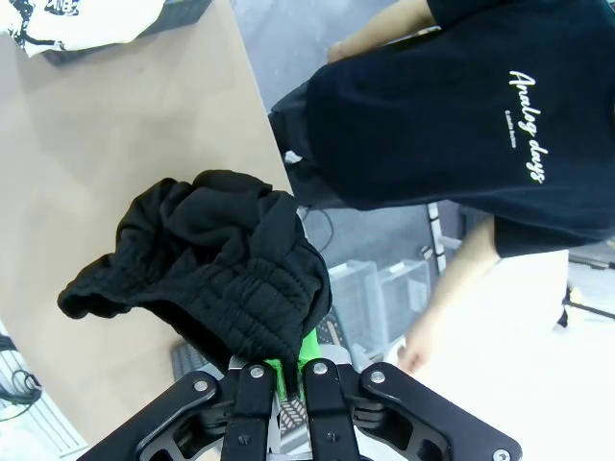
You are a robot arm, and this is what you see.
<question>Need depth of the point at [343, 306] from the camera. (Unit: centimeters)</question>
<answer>171.6</answer>
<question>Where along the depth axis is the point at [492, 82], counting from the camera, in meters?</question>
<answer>0.396</answer>
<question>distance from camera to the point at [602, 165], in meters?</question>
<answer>0.323</answer>
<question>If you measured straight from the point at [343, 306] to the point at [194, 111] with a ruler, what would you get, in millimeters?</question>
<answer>1343</answer>
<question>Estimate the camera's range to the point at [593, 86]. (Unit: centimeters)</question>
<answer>28.8</answer>
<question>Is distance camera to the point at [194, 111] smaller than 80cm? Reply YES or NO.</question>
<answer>YES</answer>
